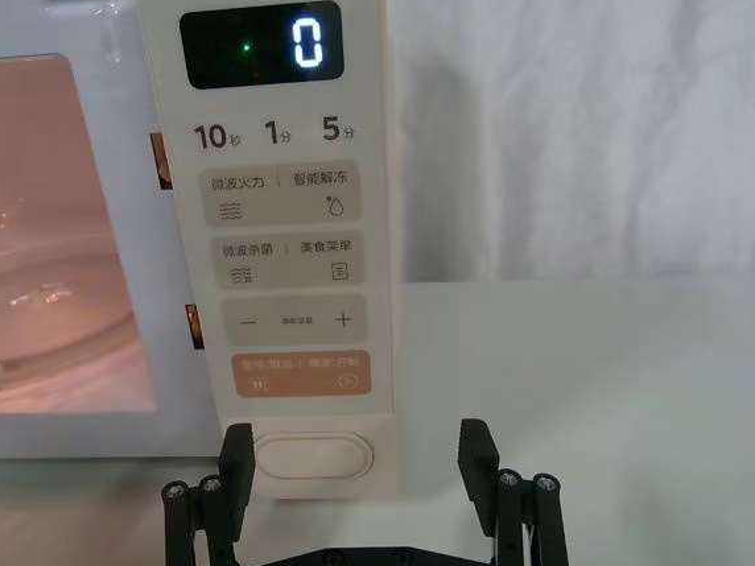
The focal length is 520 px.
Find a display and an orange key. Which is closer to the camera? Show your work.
Display: pixel (262, 45), depth ~ 16.9 cm
Orange key: pixel (302, 371), depth ~ 22.1 cm
Depths: 16.9 < 22.1
Closer to the camera: display
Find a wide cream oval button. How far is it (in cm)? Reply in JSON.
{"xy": [313, 455], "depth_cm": 24.0}
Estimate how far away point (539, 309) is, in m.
0.43
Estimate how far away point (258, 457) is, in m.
0.24
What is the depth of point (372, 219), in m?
0.19
